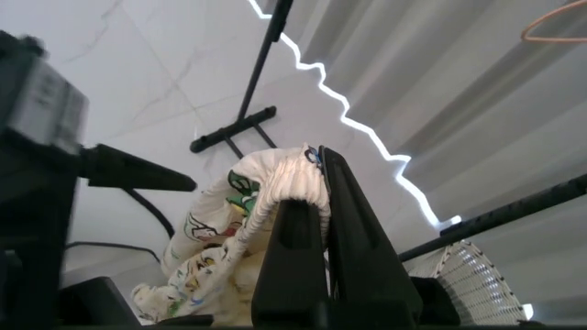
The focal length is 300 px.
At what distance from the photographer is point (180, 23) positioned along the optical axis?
4.369 ft

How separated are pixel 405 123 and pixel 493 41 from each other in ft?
1.281

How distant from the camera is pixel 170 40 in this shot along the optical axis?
1269 millimetres

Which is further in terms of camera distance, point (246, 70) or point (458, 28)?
point (246, 70)

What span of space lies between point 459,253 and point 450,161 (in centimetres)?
42.8

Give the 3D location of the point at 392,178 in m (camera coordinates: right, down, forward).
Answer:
(0.445, 0.060, 1.317)

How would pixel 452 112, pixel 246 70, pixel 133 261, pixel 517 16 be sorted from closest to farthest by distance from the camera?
pixel 133 261
pixel 517 16
pixel 452 112
pixel 246 70

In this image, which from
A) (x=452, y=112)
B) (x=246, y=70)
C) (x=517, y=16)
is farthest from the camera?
(x=246, y=70)

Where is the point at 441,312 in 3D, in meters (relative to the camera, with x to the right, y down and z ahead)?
(0.274, 0.270, 0.536)

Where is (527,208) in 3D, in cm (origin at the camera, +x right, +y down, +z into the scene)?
(43.6, 8.1, 54.0)

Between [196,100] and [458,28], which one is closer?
[458,28]

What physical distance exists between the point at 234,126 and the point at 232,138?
52mm

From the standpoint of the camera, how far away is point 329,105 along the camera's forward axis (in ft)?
4.571

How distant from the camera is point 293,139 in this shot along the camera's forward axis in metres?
1.261

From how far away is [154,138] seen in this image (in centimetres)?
104.4

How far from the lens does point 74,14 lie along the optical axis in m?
1.147

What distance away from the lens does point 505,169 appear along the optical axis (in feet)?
3.093

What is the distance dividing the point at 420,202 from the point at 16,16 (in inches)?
67.92

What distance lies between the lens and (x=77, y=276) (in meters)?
0.580

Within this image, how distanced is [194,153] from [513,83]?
103.7 cm

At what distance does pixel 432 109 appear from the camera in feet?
3.396

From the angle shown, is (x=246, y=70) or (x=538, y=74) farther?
(x=246, y=70)

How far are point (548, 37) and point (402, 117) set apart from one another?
0.482m
